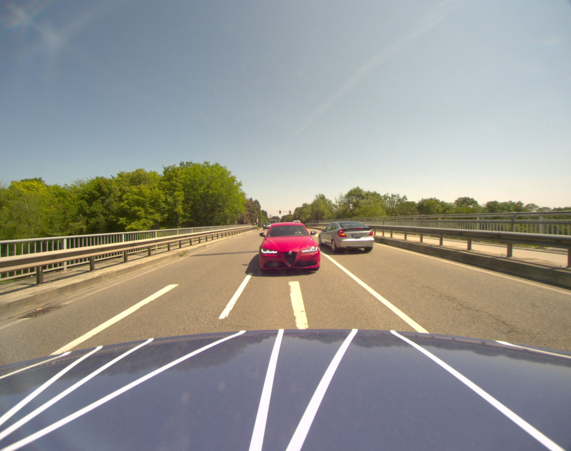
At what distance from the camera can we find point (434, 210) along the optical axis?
182 ft

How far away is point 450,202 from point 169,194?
6754 cm

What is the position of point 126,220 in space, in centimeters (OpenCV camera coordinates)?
(-2608, -87, 3499)

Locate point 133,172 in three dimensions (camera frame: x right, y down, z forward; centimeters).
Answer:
(-3011, -1050, 4220)

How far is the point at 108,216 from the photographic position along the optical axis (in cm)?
3220

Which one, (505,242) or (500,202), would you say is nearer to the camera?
(505,242)

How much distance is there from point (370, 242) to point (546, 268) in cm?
423

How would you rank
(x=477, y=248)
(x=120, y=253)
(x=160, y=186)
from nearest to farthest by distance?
(x=120, y=253)
(x=477, y=248)
(x=160, y=186)

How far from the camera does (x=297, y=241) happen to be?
7.11m

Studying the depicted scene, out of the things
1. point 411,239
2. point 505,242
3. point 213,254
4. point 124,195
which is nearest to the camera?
point 505,242

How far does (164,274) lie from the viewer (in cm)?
731

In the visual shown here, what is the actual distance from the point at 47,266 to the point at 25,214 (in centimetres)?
4080

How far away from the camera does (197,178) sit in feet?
127

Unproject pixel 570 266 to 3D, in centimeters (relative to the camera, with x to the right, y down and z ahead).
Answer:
(725, 105, 569)

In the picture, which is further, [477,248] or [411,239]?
[411,239]

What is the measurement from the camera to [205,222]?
4388 cm

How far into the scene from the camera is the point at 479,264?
6.46m

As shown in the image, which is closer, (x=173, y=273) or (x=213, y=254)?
(x=173, y=273)

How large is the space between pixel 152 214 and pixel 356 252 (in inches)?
1387

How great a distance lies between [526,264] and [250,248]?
11.1m

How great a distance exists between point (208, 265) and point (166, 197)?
34.7 meters

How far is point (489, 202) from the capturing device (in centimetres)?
6850

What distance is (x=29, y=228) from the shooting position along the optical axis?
99.4ft
